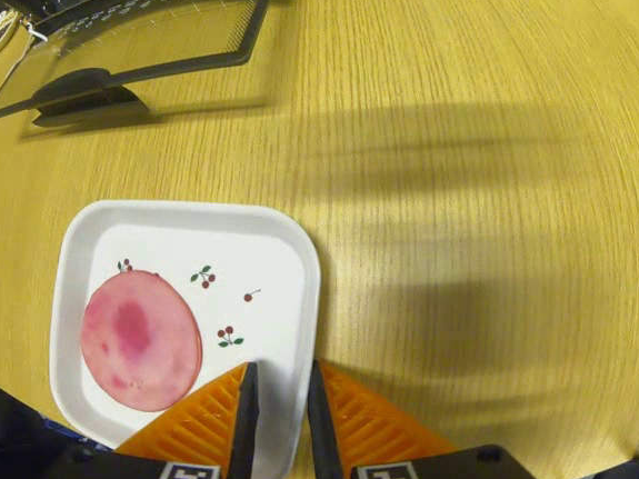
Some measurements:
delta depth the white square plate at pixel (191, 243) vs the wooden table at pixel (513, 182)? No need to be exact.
2 cm

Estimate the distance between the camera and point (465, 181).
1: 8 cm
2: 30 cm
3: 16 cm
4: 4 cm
3

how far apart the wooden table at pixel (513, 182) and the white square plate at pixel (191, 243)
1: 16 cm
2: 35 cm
1

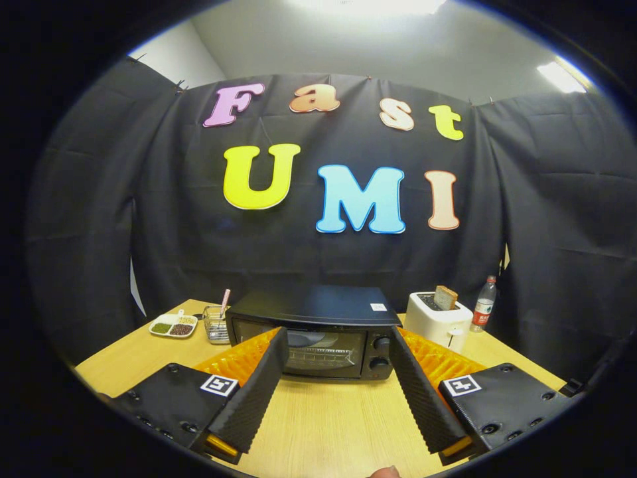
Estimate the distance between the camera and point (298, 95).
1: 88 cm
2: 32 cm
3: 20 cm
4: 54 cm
1

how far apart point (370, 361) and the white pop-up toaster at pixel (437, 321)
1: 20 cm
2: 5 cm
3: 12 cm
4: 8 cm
1

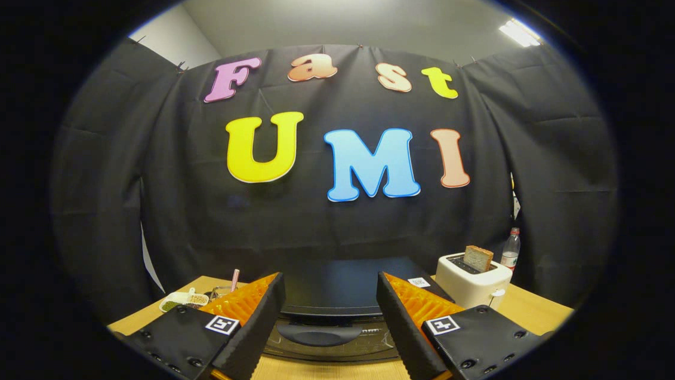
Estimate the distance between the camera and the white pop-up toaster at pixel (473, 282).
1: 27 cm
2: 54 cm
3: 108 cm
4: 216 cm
1

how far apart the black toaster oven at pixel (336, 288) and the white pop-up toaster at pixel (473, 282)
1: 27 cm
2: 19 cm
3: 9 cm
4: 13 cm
1

